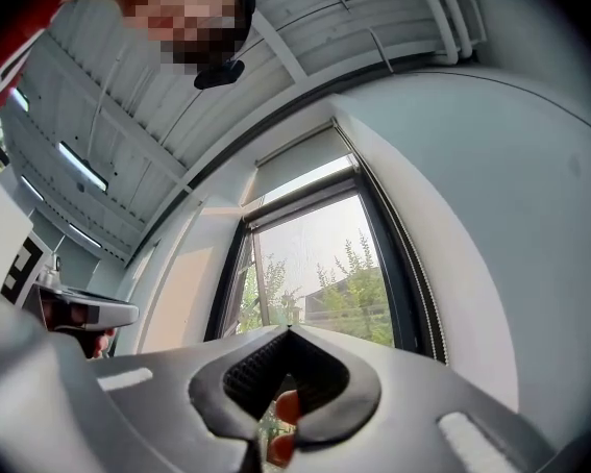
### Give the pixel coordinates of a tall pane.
320,274

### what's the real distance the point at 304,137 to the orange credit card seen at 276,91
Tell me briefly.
I'd need a view that shows the orange credit card, and this one doesn't.

